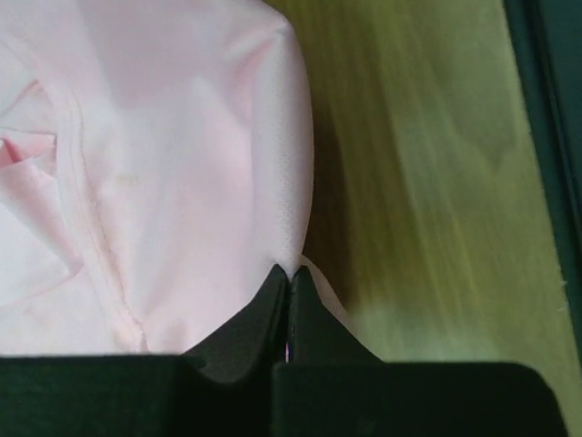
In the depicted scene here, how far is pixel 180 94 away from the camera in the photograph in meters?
0.224

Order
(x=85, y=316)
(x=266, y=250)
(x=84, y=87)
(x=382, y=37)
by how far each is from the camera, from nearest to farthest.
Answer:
1. (x=266, y=250)
2. (x=382, y=37)
3. (x=84, y=87)
4. (x=85, y=316)

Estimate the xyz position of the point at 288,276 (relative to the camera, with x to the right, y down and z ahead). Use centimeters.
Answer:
(-0.1, 1.7, 13.6)

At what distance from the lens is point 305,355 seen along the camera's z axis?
79mm

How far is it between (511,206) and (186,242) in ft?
0.500

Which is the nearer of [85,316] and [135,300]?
[135,300]

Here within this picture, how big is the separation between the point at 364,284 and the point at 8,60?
25.5 centimetres

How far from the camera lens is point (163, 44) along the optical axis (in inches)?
8.57

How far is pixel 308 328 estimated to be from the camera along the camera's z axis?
0.305 feet

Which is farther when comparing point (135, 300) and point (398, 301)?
point (135, 300)

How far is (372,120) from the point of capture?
0.207 m

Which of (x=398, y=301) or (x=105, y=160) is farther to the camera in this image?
(x=105, y=160)

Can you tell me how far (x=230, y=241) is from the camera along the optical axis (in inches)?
8.81

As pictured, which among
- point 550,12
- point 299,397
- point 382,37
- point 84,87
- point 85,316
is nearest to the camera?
point 299,397

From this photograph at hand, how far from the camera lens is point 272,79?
14.9cm

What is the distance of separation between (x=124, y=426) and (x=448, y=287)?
0.598ft

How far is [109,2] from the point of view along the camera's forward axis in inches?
8.88

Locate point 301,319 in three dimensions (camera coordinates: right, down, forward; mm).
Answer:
(2, 21, 98)

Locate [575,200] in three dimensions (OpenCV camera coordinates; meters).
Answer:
(0.109, -0.007, 0.172)

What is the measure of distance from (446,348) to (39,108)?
262 millimetres

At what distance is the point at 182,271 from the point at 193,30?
0.381 ft

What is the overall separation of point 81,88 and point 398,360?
0.216 m

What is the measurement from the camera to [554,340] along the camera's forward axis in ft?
0.582
